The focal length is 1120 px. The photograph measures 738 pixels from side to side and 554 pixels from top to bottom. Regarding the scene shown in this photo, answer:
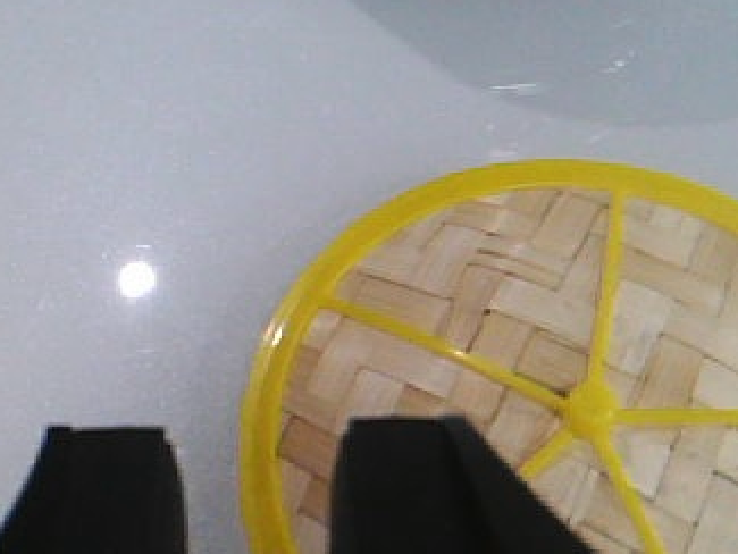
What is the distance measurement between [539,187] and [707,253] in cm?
6.0

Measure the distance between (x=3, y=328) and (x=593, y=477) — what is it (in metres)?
0.222

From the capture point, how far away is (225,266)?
1.410 feet

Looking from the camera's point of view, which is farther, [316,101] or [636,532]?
[316,101]

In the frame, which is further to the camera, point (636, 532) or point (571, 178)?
point (571, 178)

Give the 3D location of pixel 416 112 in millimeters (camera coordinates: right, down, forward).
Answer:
(20, -68, 462)

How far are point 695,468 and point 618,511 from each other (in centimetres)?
2.7

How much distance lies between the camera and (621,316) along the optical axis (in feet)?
1.227

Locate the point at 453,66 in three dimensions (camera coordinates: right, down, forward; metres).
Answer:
(0.035, -0.088, 0.472)

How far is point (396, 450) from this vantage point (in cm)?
11.0

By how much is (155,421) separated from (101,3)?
0.208 meters

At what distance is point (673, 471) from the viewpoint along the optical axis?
1.141 ft

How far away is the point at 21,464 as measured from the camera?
394 mm

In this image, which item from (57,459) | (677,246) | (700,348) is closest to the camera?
(57,459)

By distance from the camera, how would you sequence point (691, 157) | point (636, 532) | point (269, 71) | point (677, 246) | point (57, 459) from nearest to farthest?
point (57, 459)
point (636, 532)
point (677, 246)
point (691, 157)
point (269, 71)

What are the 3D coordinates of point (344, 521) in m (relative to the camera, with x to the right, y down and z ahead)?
(-0.002, 0.022, 0.103)

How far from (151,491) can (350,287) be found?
0.984ft

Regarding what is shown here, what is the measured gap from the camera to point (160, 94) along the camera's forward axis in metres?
0.472

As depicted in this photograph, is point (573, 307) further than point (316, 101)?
No

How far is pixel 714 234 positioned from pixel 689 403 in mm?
72

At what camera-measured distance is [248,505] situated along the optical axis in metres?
0.365

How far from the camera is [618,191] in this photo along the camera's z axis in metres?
0.413

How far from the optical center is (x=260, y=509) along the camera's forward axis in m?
0.364
